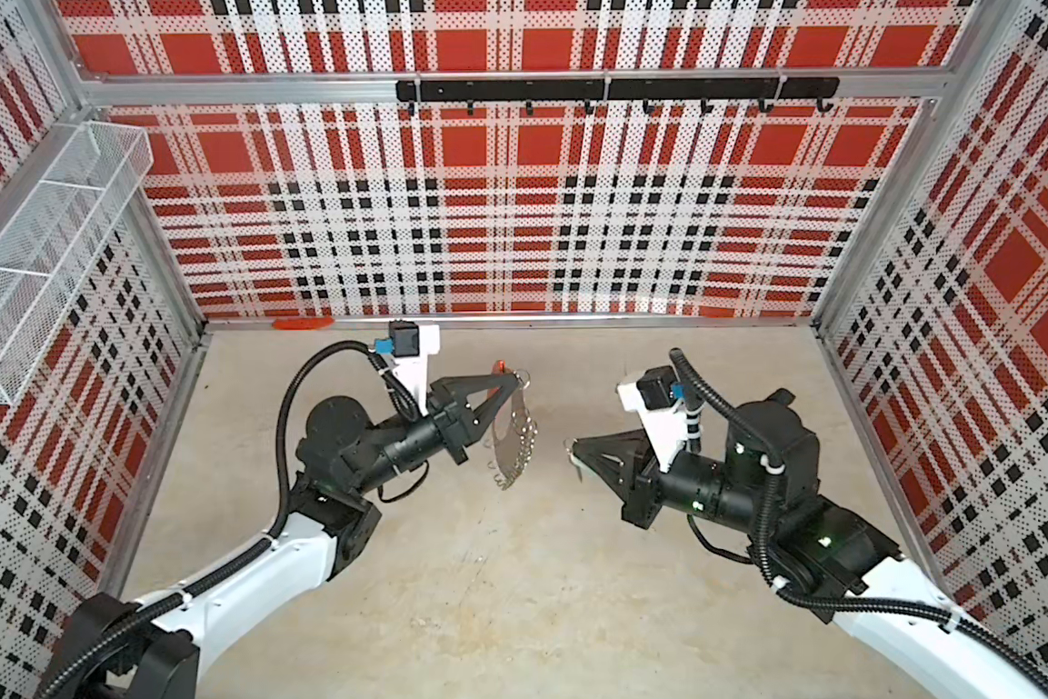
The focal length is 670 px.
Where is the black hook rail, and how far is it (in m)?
(468, 92), 0.909 m
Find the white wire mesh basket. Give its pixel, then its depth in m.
(22, 289), 0.758 m
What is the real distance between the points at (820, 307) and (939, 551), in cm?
47.9
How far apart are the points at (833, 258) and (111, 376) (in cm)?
122.8
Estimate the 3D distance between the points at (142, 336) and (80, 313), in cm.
17.7
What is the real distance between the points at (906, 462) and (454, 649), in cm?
76.2
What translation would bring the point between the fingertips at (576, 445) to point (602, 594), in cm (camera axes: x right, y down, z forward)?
6.4, 22.0, 20.7
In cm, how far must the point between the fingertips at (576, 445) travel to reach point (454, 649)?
34.7
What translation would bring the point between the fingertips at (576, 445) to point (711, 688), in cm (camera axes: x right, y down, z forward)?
18.5, 31.3, 12.8
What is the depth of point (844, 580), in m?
0.51
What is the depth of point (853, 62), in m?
0.91
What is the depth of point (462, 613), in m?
0.89
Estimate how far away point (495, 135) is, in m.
1.01
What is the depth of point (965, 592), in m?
0.93
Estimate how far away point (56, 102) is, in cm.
90.8
